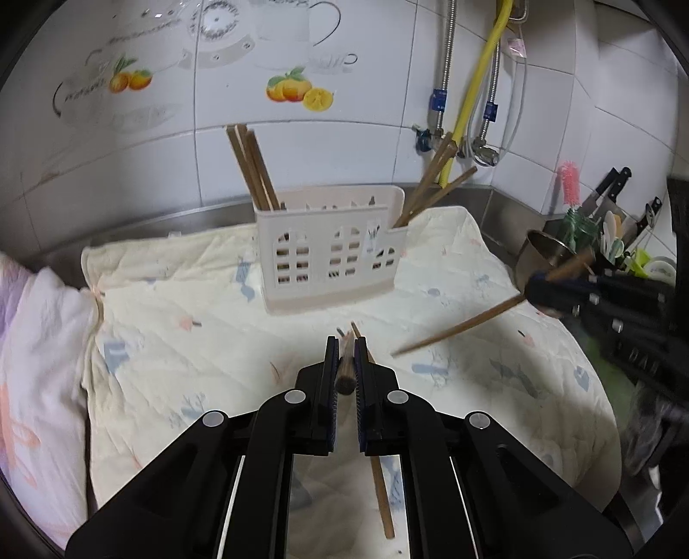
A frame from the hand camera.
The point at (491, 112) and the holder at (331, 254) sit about 17.4 in from each other.
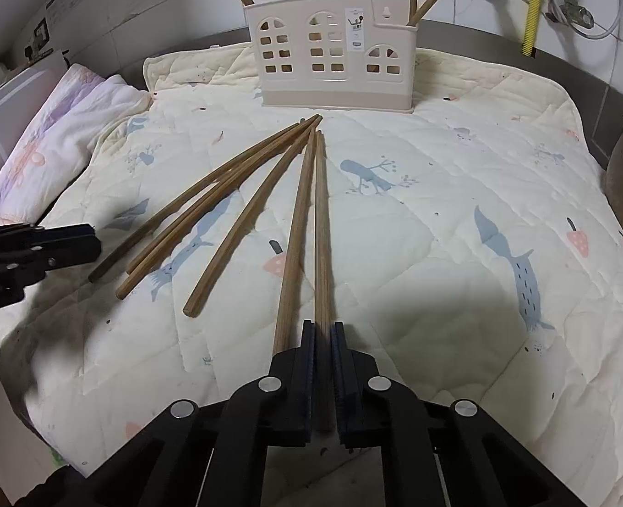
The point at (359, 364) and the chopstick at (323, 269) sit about 2.6 in from each other.
